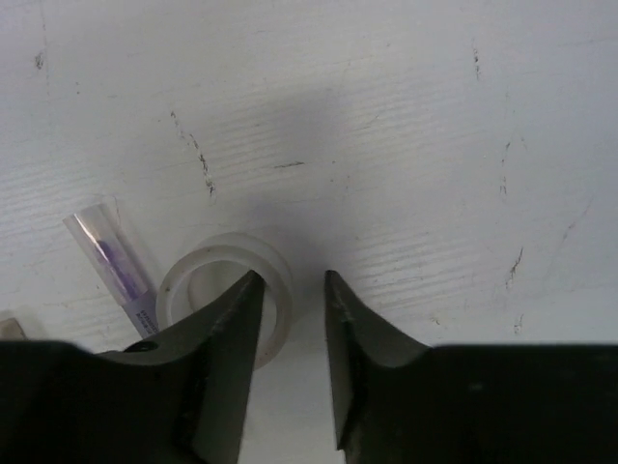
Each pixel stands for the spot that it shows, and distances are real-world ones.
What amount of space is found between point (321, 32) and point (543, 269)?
0.409ft

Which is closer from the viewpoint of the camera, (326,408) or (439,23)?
(439,23)

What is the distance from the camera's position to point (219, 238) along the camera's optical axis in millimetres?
147

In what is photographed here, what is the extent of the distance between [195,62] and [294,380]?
0.431 ft

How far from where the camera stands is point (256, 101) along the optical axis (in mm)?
136

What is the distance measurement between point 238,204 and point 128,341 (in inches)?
3.00

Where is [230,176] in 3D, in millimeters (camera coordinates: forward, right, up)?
(143, -30, 23)

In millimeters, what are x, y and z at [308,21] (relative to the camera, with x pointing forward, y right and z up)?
(130, 0, 75)

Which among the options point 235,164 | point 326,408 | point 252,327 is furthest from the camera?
point 326,408

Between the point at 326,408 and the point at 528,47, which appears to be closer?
the point at 528,47

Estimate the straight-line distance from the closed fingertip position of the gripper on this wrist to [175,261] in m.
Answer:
0.048

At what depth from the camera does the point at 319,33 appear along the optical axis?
5.16 inches

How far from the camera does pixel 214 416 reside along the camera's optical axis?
72 millimetres

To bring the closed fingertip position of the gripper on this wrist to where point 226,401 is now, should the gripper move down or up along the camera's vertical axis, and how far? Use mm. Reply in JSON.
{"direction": "down", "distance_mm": 19}

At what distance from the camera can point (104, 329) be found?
0.516 ft

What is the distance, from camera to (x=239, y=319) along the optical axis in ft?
0.328

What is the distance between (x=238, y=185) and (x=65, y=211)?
0.226 ft

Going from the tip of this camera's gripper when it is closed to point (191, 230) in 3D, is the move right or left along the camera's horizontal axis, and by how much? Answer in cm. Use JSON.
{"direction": "left", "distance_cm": 4.0}

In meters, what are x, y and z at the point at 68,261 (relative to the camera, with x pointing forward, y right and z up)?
(0.151, -0.097, -0.009)

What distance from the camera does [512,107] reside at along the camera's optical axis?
0.136m

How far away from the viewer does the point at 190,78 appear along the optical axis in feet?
0.441

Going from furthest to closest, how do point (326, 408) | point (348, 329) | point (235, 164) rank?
point (326, 408) → point (235, 164) → point (348, 329)

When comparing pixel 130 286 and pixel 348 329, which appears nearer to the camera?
pixel 348 329

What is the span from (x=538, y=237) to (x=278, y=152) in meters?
0.107

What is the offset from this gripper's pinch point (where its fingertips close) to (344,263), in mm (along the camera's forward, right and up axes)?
(1, 20, 6)

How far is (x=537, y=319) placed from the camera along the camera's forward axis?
0.511 feet

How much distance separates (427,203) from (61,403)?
0.438ft
